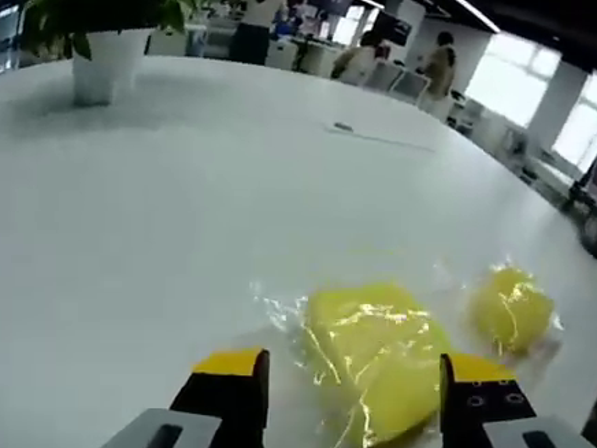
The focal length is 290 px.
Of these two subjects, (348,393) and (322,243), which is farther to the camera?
(322,243)

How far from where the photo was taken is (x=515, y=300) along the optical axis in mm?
184

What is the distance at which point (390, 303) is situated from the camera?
15.7cm

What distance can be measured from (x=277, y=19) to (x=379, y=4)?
446.5cm

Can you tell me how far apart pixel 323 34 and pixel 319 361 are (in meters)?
3.640

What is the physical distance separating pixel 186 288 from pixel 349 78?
2519mm

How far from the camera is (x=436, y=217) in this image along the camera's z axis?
35.2 cm

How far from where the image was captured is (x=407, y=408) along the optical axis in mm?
106

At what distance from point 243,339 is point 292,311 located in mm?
41

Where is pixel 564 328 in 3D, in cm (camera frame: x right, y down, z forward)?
(31.7, 13.5, 22.5)

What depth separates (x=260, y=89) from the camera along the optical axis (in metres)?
0.631

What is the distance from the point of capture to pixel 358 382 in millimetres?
115

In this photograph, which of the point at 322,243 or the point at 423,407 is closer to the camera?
the point at 423,407

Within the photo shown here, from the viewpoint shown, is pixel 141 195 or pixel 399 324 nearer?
pixel 399 324

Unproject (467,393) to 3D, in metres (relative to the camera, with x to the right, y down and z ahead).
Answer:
(0.050, 0.054, 0.068)

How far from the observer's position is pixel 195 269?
19.7 cm

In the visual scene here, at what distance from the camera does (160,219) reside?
0.226 meters
